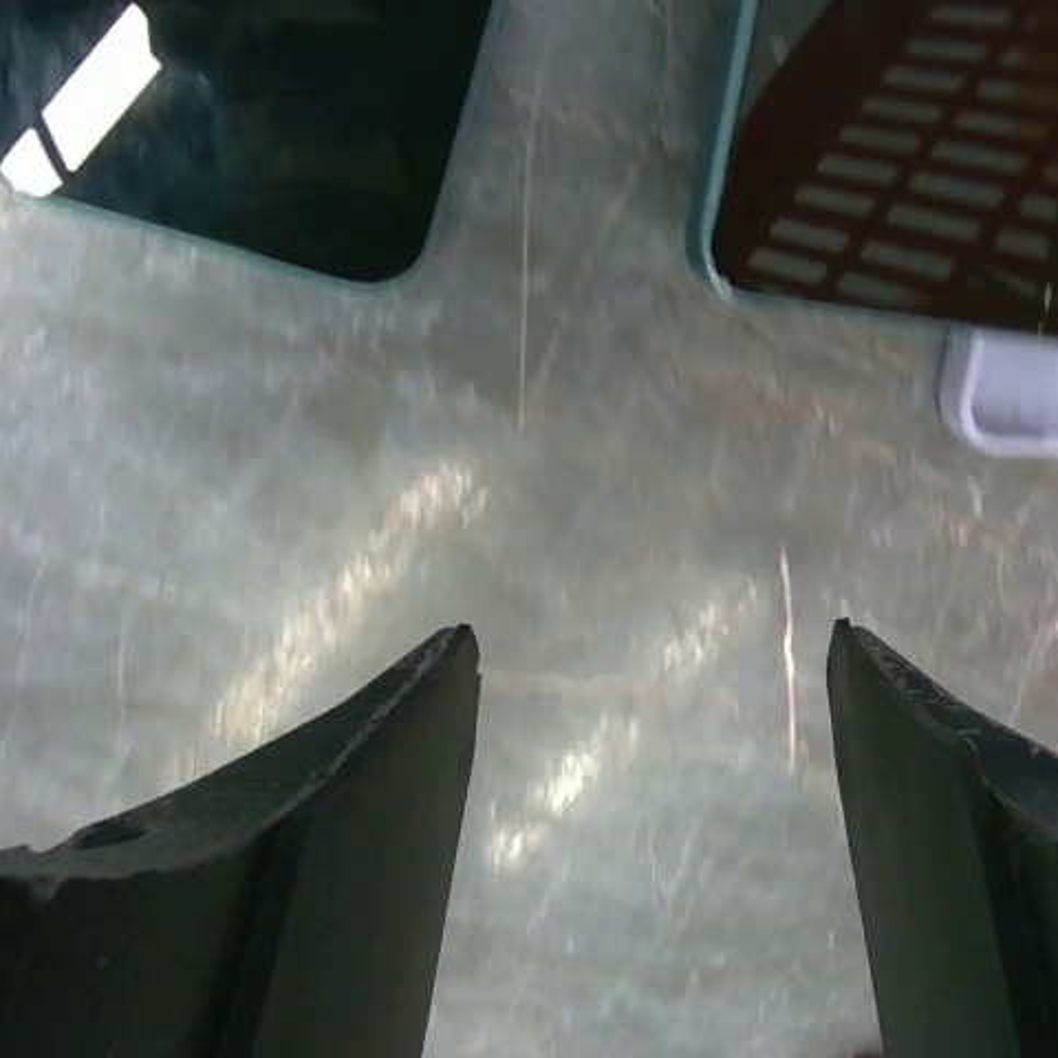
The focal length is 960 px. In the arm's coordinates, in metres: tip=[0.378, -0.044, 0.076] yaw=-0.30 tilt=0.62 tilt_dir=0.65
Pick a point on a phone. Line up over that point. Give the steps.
Phone: pixel (239, 120)
Where the gripper would land: (537, 507)
Offset right in the picture: about -0.048 m
Offset up in the picture: about 0.077 m
Picture right, in the arm's axes = (cos(yaw), sin(yaw)) = (cos(-0.30), sin(-0.30)) = (0.955, -0.296)
Picture up, in the arm's axes = (-sin(yaw), cos(yaw)) = (0.296, 0.955)
Move = offset right * picture right + offset up * picture up = -0.048 * (0.955, -0.296) + 0.077 * (0.296, 0.955) = (-0.023, 0.088) m
New position = tip + move = (0.378, -0.044) + (-0.023, 0.088) = (0.355, 0.044) m
Length of the move = sqrt((-0.023)^2 + 0.088^2) = 0.091 m
Lined up before the move (within 0.02 m)? 0.091 >= 0.02, so no
